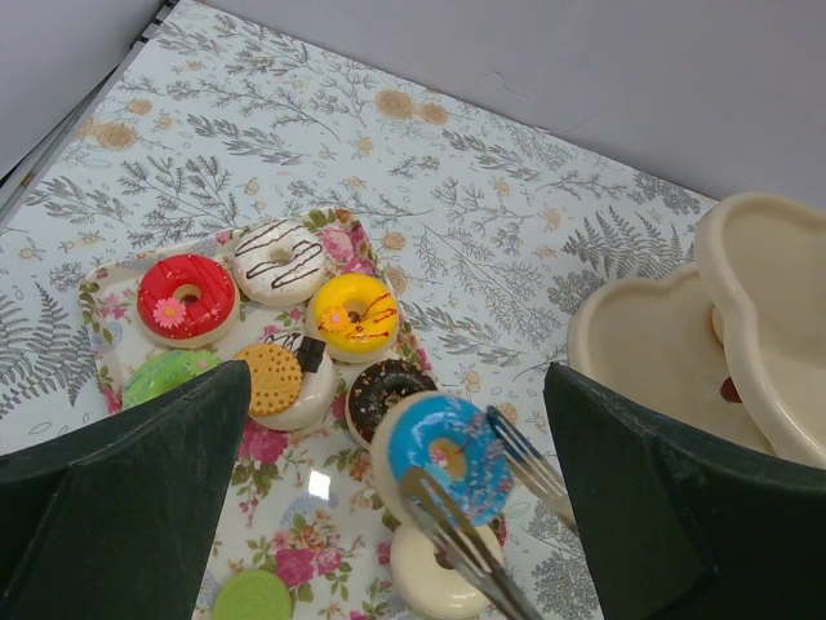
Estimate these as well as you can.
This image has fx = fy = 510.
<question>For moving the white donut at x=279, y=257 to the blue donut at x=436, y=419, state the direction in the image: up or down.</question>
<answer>down</answer>
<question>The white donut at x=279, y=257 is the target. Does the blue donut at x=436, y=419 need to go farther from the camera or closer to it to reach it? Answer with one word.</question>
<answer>farther</answer>
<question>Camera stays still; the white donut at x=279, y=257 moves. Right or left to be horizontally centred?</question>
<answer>right</answer>
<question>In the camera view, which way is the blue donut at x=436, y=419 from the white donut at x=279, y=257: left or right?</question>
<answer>right</answer>
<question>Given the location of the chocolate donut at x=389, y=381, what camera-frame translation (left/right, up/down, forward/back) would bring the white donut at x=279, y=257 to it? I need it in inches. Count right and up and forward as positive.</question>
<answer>3.2, -3.5, -0.8</answer>
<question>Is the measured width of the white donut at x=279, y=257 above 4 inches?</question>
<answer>no</answer>
